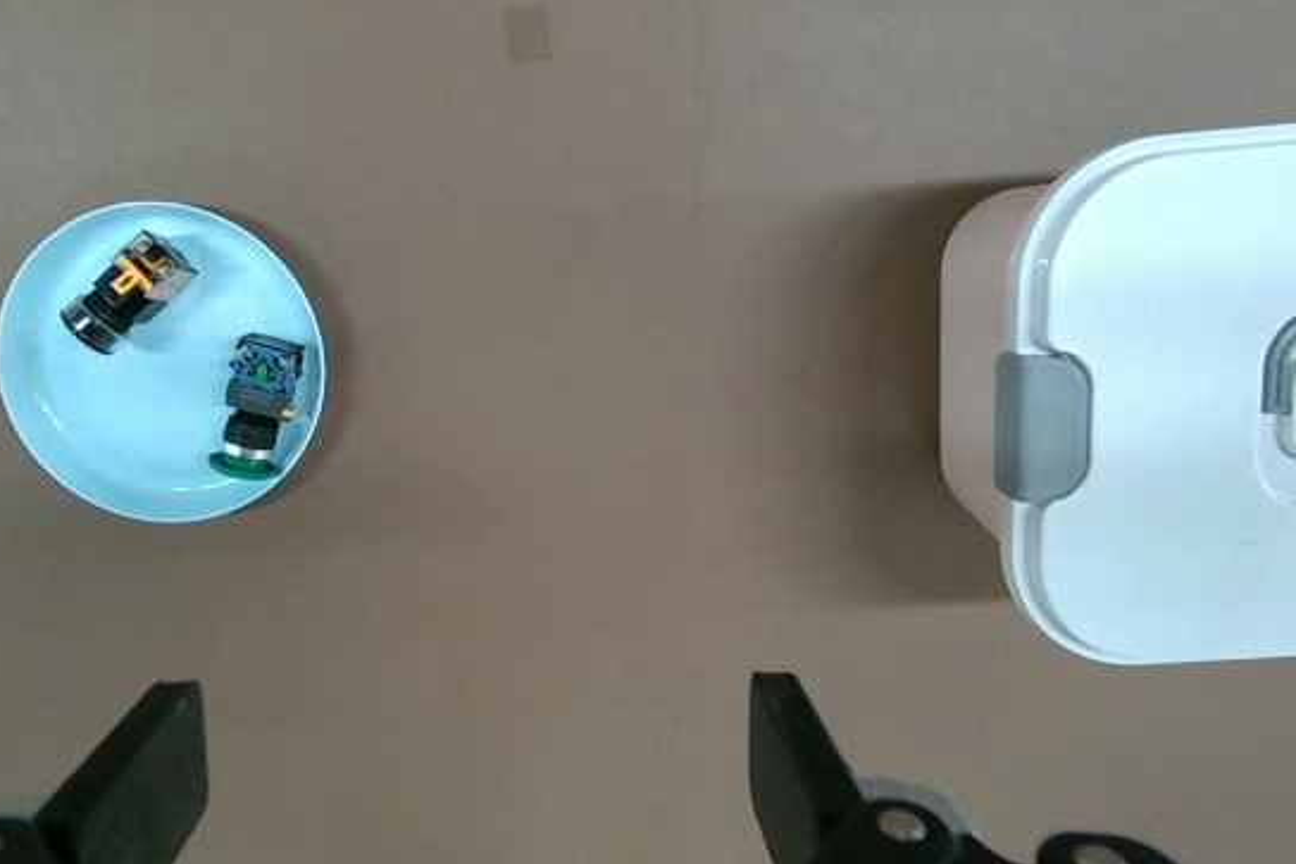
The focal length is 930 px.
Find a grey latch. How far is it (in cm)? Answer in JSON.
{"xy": [1039, 389], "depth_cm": 38.3}
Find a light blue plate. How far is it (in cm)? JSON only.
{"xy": [122, 424], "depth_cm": 54.1}
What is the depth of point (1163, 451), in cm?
39.0
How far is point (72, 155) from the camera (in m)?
0.515
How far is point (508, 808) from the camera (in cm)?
58.7
